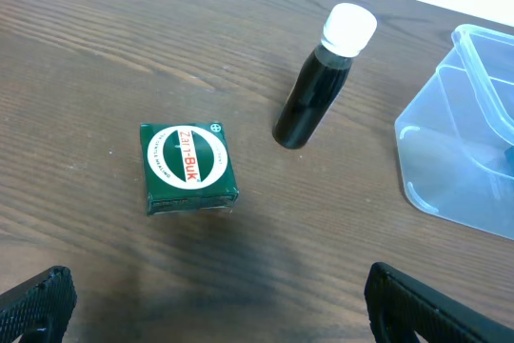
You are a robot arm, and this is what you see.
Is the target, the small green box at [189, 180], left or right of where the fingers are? I'm going with left.
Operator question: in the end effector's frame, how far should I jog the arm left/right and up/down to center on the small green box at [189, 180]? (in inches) It's 0.6 in left and 0.9 in down in the gripper's frame.
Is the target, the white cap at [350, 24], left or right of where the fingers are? I'm going with right.
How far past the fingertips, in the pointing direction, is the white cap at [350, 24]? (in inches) The white cap at [350, 24] is 5.7 in ahead.
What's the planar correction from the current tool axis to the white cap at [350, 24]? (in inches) The sideways and vertical offset from the gripper's axis to the white cap at [350, 24] is 3.5 in right and 2.8 in up.
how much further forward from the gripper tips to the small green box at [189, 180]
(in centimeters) Looks like 11.2 cm.
